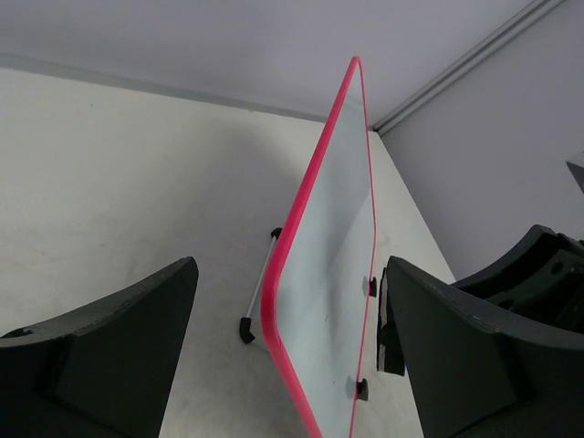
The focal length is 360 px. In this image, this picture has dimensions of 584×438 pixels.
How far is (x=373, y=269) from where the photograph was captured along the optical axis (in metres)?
0.568

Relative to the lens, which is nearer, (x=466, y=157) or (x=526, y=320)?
(x=526, y=320)

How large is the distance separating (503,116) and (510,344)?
31.37 inches

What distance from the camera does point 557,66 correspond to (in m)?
0.657

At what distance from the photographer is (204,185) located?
426mm

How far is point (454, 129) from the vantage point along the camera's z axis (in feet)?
2.562

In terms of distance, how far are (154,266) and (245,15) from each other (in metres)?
0.301

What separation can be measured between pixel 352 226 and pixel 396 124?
1.941 ft

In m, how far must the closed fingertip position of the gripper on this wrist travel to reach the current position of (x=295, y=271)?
0.037

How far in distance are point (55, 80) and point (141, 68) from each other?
0.313ft

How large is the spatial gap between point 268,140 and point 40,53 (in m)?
0.301

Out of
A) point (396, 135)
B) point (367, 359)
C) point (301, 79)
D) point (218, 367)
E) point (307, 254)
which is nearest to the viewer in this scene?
point (307, 254)

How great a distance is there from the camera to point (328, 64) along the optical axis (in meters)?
0.568

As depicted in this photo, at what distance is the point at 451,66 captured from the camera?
0.756 meters

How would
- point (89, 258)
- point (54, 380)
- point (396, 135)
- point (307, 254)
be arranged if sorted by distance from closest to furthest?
point (54, 380) → point (307, 254) → point (89, 258) → point (396, 135)

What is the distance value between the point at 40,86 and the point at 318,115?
0.482 metres

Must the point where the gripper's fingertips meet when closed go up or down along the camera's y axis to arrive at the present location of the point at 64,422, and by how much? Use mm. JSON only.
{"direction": "down", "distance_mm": 21}

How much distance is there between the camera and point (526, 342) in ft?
0.203

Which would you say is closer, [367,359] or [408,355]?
[408,355]

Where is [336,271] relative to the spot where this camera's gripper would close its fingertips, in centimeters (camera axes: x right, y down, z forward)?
(3.5, 2.1, 13.9)

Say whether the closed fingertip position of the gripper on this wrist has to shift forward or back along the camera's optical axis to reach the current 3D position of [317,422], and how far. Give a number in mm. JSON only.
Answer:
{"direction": "forward", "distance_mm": 74}

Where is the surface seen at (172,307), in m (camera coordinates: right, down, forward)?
(-0.041, 0.028, 0.121)

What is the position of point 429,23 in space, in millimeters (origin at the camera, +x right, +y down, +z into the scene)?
(221, -329, 579)

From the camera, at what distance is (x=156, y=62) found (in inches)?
16.63

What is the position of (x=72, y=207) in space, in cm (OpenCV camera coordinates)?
(-19.5, -1.5, 31.2)

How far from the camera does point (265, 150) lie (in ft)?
1.789

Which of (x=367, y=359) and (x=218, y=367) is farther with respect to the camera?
(x=367, y=359)
